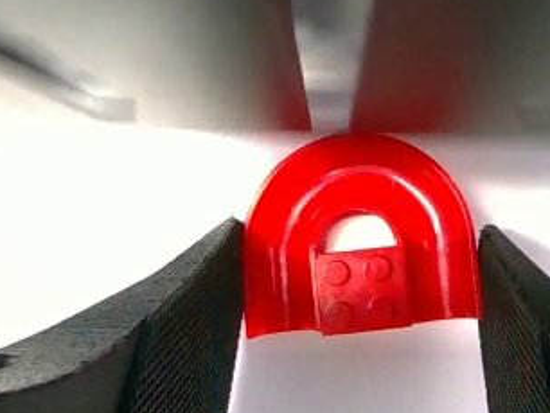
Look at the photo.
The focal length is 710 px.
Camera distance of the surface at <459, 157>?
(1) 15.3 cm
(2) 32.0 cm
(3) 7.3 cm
1

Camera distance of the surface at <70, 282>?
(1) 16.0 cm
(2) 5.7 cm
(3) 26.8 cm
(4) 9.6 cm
1

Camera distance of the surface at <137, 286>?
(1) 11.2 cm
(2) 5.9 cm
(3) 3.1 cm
1

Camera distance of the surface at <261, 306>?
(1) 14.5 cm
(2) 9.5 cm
1

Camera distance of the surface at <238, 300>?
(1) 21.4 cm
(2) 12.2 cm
2

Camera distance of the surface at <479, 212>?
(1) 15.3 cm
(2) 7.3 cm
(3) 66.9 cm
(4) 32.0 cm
1

